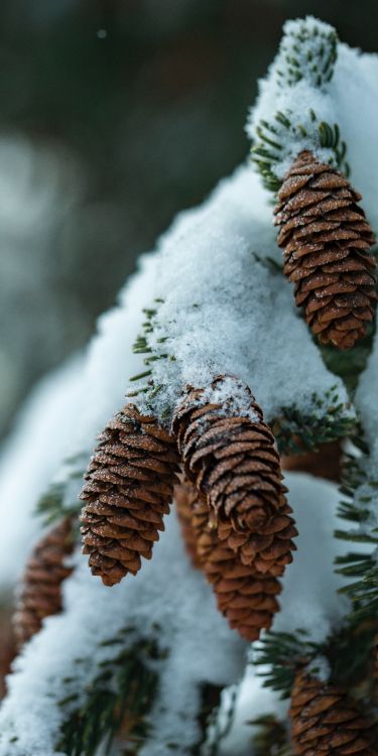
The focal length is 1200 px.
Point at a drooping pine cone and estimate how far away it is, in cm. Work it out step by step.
Position in the image: (237, 471)
Edges: (203, 390), (277, 574)
Size in the image = sqrt((277 - 203)^2 + (574 - 390)^2) = 198 px
True size ≈ 5.0 cm
Depth = focal length * true size / size in the image = 1200 * 5.0 / 198 = 30.3 cm
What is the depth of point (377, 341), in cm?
36.6
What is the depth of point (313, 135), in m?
0.357
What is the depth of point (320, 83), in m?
0.372
